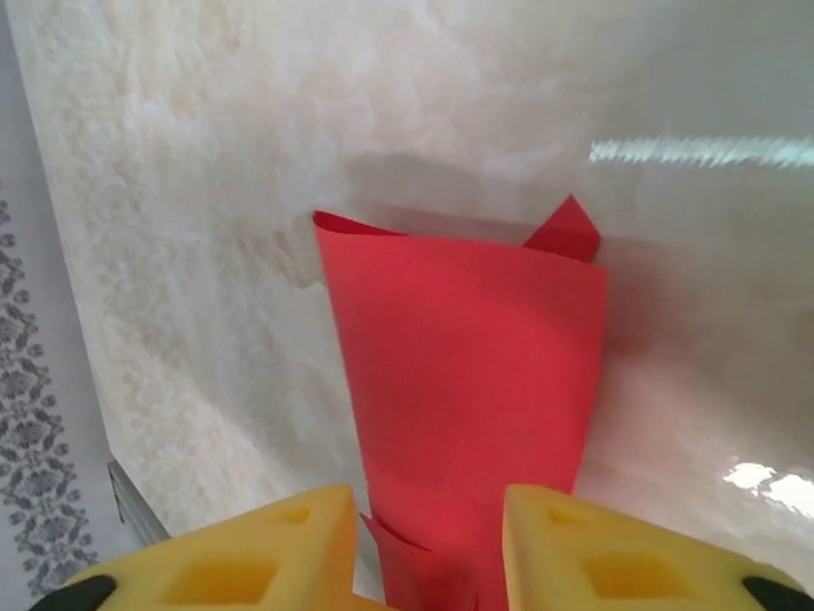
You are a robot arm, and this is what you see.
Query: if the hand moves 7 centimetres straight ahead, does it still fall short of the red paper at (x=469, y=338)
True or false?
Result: False
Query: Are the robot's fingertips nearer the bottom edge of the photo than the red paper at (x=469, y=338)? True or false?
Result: True
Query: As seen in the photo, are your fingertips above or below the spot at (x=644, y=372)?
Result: Below
